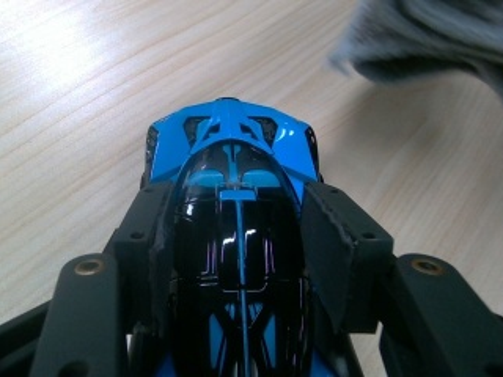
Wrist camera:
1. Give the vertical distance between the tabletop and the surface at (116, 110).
The surface at (116, 110) is 0 millimeters above the tabletop.
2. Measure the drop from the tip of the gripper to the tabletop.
The tool tip's height over the tabletop is 27 millimeters.
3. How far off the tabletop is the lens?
The camera is 129 millimeters above the tabletop.
